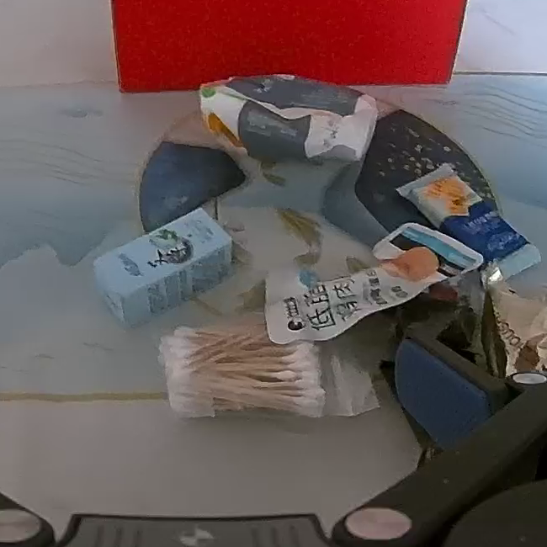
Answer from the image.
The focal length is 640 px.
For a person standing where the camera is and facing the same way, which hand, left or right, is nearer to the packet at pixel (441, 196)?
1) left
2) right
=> 2
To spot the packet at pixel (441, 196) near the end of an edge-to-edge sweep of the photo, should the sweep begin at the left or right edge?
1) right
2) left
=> 2
